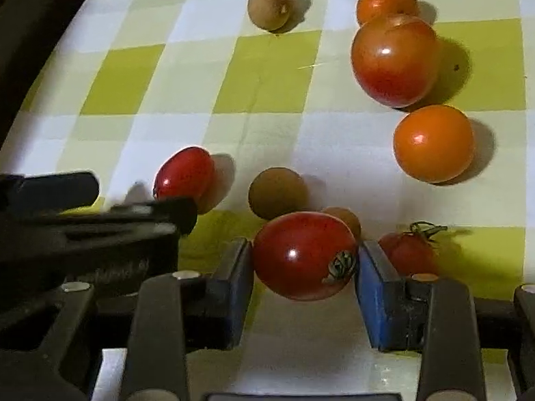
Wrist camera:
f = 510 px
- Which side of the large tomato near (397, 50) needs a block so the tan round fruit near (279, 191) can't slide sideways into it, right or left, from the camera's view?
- left
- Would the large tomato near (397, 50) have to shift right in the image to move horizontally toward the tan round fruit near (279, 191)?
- no
